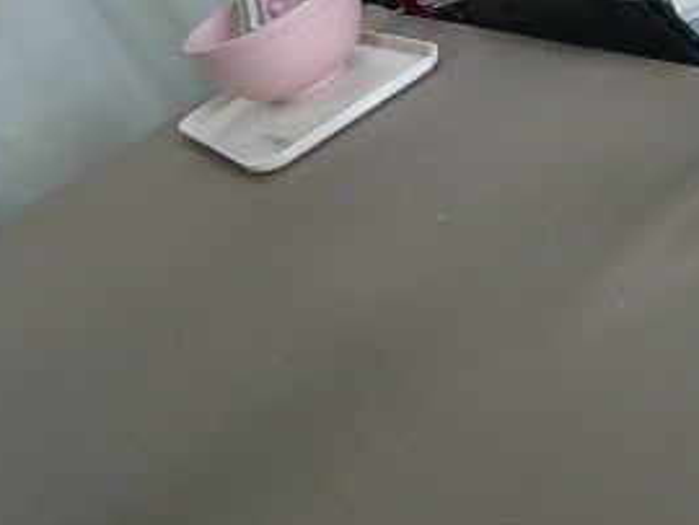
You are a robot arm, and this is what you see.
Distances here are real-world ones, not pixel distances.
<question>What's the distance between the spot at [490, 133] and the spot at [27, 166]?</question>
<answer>1.20 m</answer>
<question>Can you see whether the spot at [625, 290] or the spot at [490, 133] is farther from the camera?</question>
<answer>the spot at [490, 133]</answer>
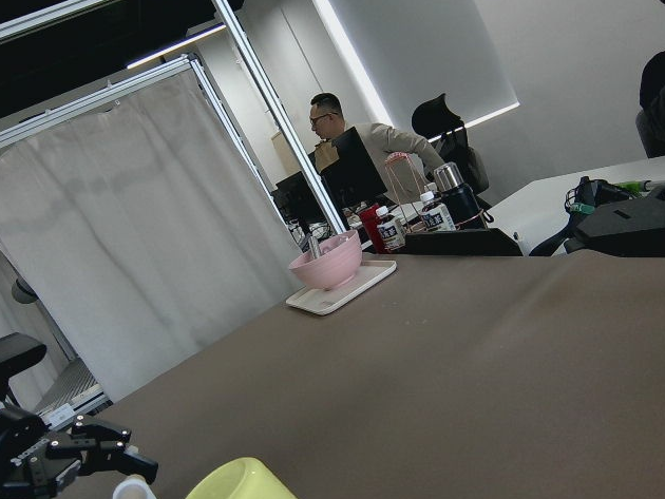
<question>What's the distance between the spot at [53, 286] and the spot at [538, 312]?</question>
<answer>1.65 m</answer>
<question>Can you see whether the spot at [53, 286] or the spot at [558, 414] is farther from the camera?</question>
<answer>the spot at [53, 286]</answer>
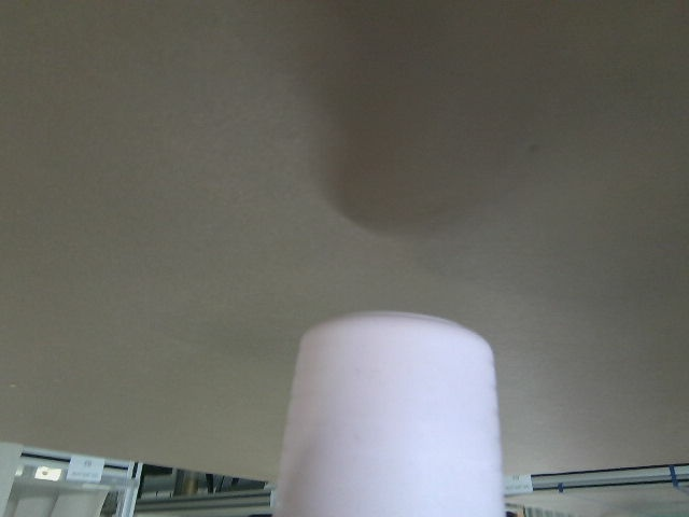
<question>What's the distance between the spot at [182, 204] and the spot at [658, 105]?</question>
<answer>0.13 m</answer>
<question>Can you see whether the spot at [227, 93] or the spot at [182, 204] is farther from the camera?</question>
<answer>the spot at [182, 204]</answer>
